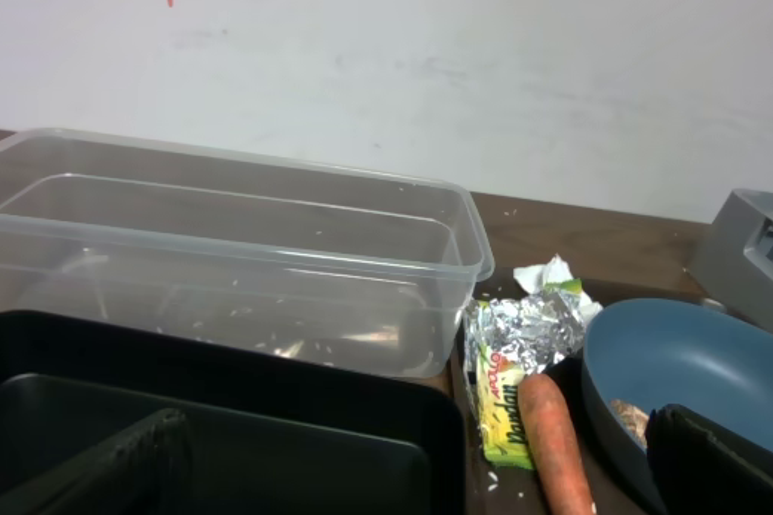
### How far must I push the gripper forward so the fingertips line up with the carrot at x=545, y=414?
5.9 inches

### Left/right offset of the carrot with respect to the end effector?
right by 3.0 inches

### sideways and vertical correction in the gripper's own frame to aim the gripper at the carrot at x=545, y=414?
right by 3.0 inches, down by 5.5 inches

